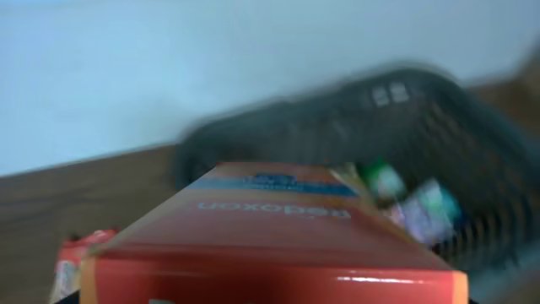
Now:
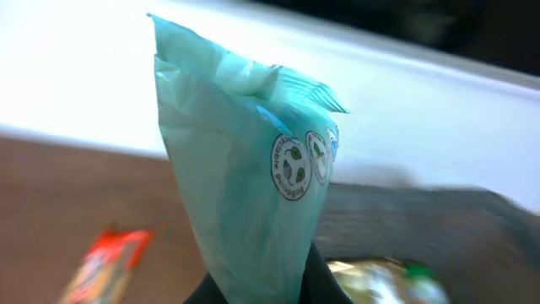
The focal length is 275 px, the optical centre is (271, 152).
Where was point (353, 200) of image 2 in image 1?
[265, 122]
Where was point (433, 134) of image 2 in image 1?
[351, 37]
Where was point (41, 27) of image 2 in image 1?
out of view
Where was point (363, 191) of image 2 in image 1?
[270, 109]
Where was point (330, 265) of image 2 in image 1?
hidden
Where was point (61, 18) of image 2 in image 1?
out of view
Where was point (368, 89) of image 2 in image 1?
[263, 13]
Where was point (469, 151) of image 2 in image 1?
[394, 42]
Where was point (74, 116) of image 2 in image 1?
out of view
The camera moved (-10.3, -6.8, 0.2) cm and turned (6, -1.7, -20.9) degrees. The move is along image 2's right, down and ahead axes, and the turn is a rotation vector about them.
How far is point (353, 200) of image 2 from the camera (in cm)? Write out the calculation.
Same point in image 1: (265, 122)
Lens distortion: small
Corrected for the turn = (265, 122) rotated by (-6, 1.7, 20.9) degrees = (279, 152)
Parallax in x = 279 − 353 = -74 px
Pixels from centre = 279 − 271 = 8 px
Depth = (focal length × move right − pixels from centre × move ahead) ÷ parallax = (275 × (-10.3) − 8 × 0.2) ÷ (-74) = (-2832.5 − 1.6) ÷ (-74) = -2834.1 ÷ (-74) = 38.3 cm
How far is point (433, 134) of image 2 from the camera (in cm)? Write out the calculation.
Same point in image 1: (351, 37)
Lens distortion: small
Corrected for the turn = (351, 37) rotated by (-6, 1.7, 20.9) degrees = (387, 104)
Parallax in x = 387 − 433 = -46 px
Pixels from centre = 387 − 271 = 116 px
Depth = (focal length × move right − pixels from centre × move ahead) ÷ parallax = (275 × (-10.3) − 116 × 0.2) ÷ (-46) = (-2832.5 − 23.2) ÷ (-46) = -2855.7 ÷ (-46) = 62.1 cm
